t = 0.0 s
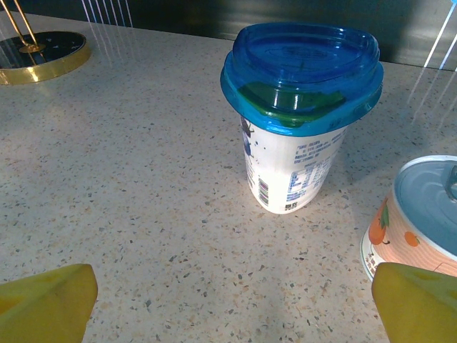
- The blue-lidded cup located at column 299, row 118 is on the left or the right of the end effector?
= right
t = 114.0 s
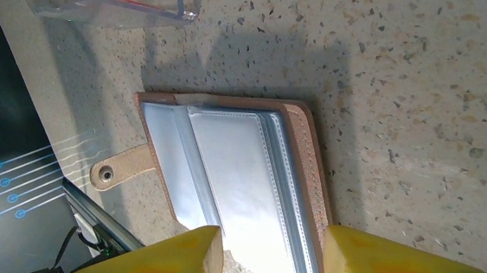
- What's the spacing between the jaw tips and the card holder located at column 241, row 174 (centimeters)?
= 7.1
